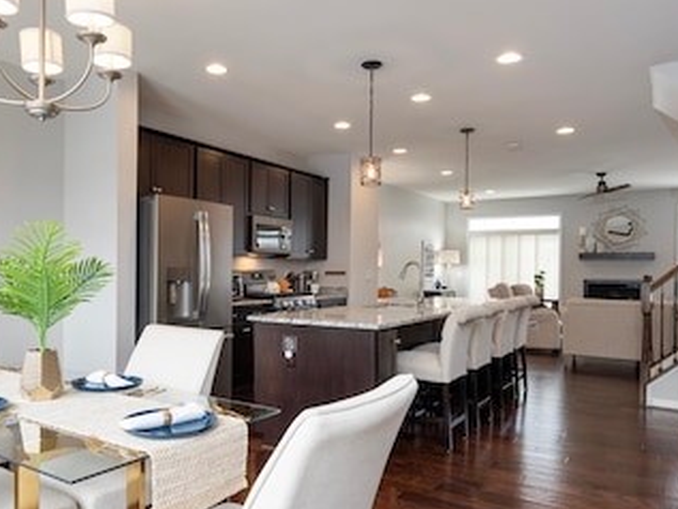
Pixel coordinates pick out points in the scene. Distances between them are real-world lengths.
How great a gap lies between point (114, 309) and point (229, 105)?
2.11 m

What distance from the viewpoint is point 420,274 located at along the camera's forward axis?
1019cm

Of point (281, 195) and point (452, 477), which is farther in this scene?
point (281, 195)

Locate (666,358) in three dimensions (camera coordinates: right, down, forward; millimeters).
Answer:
(3328, 1074, 6136)

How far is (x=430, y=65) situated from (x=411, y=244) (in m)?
6.45

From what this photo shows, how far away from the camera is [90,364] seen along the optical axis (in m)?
4.12

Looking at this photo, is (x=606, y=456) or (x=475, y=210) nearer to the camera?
(x=606, y=456)

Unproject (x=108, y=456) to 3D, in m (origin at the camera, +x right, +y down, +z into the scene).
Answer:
(-0.60, 0.53, 1.43)

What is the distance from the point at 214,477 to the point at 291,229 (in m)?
5.30

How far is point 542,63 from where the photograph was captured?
4137mm

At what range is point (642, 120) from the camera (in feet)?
18.8

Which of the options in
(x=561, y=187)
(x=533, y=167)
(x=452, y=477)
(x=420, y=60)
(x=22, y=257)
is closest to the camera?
(x=22, y=257)

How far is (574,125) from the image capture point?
5875mm

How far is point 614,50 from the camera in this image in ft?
12.9

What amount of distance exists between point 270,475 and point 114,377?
4.31ft

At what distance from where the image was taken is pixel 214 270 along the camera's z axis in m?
4.85

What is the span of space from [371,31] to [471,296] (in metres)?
8.95

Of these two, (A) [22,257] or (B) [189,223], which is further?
(B) [189,223]

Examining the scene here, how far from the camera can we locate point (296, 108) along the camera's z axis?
5.17 m

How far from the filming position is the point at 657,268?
10.3 metres

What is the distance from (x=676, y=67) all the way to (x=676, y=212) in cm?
687

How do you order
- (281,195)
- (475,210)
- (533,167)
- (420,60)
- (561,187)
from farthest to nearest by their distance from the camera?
1. (475,210)
2. (561,187)
3. (533,167)
4. (281,195)
5. (420,60)

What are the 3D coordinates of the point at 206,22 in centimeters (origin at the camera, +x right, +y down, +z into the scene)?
(-80, -137, 336)
